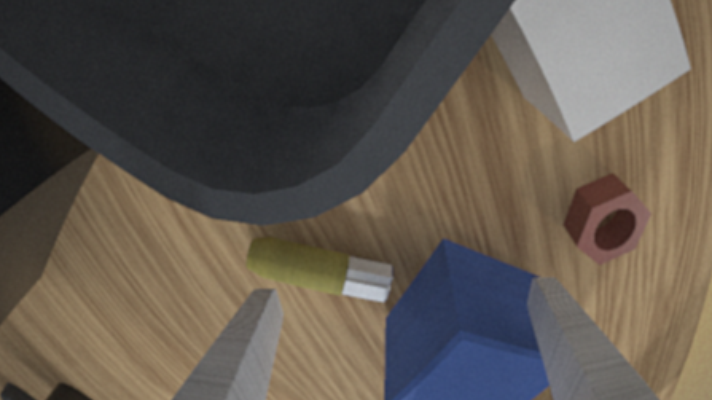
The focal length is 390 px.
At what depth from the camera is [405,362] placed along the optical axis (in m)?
0.11

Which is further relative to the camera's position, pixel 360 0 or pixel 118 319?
pixel 118 319

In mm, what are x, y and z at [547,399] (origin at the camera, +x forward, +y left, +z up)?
(181, -104, -114)

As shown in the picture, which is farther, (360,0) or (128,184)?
(128,184)

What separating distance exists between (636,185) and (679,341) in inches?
5.09

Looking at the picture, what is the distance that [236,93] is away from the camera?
10.0cm

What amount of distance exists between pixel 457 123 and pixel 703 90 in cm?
9.2

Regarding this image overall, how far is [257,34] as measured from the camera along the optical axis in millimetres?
97

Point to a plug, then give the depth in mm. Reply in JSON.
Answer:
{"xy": [319, 268], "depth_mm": 124}

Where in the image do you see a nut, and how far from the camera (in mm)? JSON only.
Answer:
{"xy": [612, 233], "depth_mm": 117}

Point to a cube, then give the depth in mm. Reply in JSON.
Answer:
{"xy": [462, 341], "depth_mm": 92}

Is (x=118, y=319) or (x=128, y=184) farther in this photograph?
(x=118, y=319)

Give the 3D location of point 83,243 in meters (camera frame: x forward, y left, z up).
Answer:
(0.148, 0.125, -0.022)

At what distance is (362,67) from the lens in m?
0.10

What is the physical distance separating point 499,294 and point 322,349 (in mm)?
86

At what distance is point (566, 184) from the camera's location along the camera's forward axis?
11.5 centimetres

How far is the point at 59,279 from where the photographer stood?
16.5 centimetres

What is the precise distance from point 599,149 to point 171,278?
17.0cm

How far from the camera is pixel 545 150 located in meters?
0.11

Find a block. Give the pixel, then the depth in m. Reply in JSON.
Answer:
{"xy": [593, 31], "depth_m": 0.061}

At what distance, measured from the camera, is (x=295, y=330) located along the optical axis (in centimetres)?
15.9
